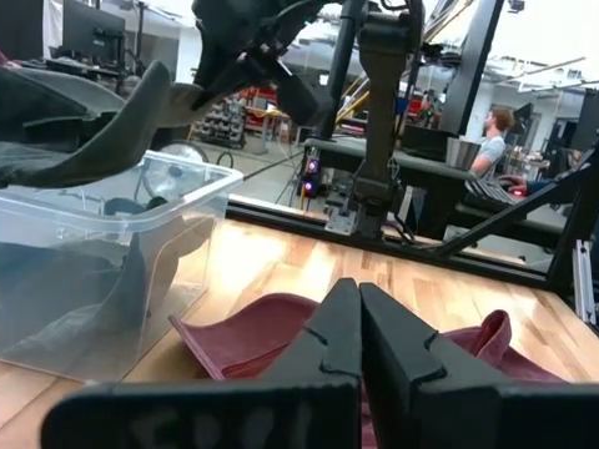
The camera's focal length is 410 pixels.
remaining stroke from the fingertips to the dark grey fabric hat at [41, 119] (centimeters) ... 19.8
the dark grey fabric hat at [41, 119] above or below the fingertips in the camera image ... above
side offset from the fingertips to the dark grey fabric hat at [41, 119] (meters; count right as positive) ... -0.214
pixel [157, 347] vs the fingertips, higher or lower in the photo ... lower
